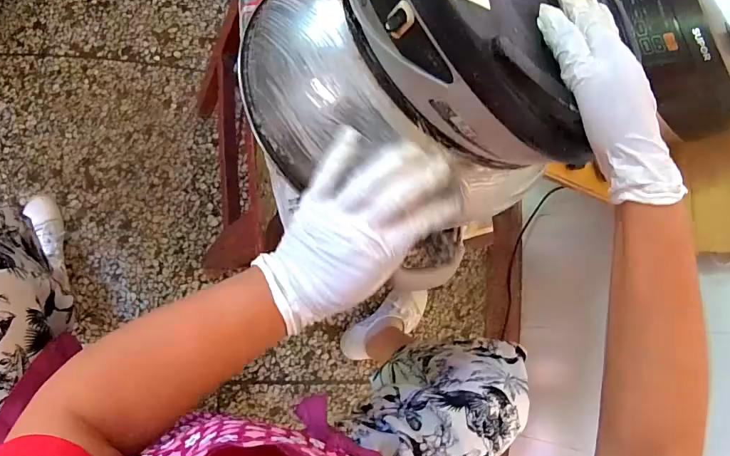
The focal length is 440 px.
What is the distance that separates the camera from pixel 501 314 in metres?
1.13

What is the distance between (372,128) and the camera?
29.1cm

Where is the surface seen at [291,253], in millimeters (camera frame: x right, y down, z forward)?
(-54, 19, 321)

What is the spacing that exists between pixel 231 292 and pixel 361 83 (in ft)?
0.55

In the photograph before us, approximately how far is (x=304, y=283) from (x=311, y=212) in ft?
0.17

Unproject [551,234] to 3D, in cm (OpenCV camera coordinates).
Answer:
(54.2, 0.5, 120.0)

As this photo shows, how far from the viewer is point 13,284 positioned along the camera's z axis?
27.5 centimetres

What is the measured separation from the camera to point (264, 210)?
0.37 metres

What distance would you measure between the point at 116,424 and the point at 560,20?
0.38m

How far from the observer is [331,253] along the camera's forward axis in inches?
12.11

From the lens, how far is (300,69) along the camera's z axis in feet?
1.00

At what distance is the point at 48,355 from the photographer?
29.8cm

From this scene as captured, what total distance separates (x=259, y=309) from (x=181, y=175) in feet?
1.91

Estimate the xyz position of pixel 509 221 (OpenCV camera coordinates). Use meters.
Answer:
(0.415, -0.028, 1.218)

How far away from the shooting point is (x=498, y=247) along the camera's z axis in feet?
3.83

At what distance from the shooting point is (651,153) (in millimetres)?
213
